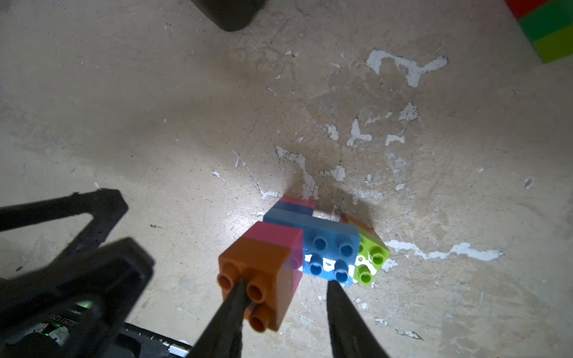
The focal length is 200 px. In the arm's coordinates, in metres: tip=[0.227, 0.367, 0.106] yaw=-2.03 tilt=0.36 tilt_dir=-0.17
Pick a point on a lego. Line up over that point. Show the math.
Lego: pixel (255, 260)
Going straight down, the gripper lands at: (286, 293)
Gap right in the picture ≈ -0.015 m
Gap up in the picture ≈ 0.015 m
Picture right, in the arm's axes = (cos(yaw), sin(yaw)) = (cos(-2.03), sin(-2.03)) = (-0.443, -0.896)
Picture up, in the arm's axes = (-sin(yaw), cos(yaw)) = (0.896, -0.443)
Move = gap right · picture right + gap up · picture up = -0.015 · (-0.443, -0.896) + 0.015 · (0.896, -0.443) = (0.020, 0.007) m
Goal = tip + move = (0.227, 0.367) + (0.020, 0.007) = (0.247, 0.374) m
Distance to move = √(0.020² + 0.007²) = 0.021 m
Already lined up (within 0.02 m)? 0.021 ≥ 0.02, so no
